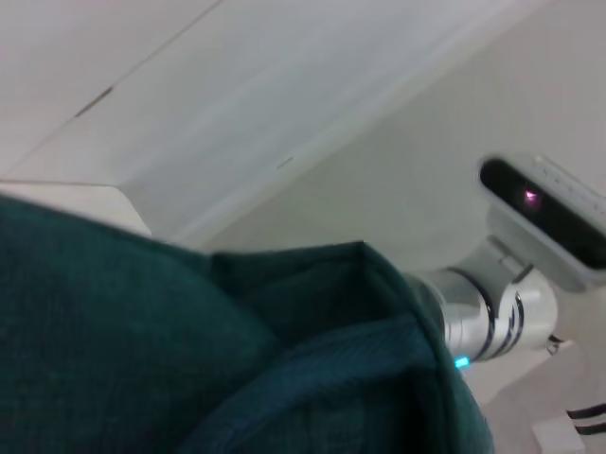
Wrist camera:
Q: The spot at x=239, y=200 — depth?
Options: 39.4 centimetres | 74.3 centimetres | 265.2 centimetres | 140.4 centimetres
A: 140.4 centimetres
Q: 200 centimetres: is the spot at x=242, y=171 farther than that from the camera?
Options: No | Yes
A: No
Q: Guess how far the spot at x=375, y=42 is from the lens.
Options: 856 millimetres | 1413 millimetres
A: 856 millimetres
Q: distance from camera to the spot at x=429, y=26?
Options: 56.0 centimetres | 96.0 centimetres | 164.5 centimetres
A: 96.0 centimetres
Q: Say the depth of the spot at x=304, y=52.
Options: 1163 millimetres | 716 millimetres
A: 716 millimetres
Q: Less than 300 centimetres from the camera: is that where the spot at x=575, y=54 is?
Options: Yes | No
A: Yes
